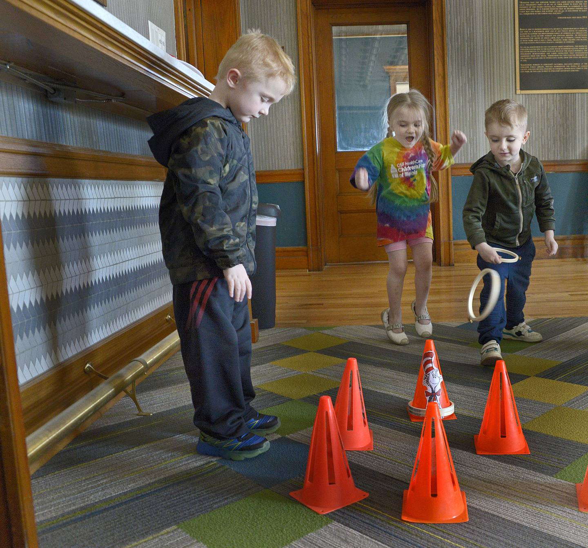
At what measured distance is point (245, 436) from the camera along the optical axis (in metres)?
1.44

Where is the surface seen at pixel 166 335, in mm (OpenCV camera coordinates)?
(-543, 263, 2424)

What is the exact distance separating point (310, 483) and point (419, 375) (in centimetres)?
60

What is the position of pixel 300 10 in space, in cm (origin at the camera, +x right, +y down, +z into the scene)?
(6, -217, 469)

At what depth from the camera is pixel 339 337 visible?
2.63 metres

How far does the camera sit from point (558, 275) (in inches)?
160

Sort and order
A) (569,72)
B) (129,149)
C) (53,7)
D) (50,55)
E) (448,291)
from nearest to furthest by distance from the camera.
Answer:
(53,7)
(50,55)
(129,149)
(448,291)
(569,72)

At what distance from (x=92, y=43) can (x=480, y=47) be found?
422cm

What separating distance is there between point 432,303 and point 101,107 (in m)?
2.14

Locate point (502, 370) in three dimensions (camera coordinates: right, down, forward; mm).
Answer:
(514, 239, 1405)

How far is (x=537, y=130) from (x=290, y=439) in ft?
13.9

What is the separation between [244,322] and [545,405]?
3.04 ft

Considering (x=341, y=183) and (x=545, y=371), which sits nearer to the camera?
(x=545, y=371)

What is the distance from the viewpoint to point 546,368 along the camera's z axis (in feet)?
6.72

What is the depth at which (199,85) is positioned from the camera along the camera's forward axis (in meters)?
1.99

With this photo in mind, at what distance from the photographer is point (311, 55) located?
4766 mm

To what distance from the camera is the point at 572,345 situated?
2344mm

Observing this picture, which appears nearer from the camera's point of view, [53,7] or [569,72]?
[53,7]

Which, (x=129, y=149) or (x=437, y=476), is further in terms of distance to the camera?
(x=129, y=149)

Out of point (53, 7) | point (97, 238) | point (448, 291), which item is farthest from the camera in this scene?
point (448, 291)

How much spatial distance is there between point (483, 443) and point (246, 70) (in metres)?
1.09

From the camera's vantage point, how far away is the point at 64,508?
1.21 meters

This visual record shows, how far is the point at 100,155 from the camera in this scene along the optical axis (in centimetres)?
189
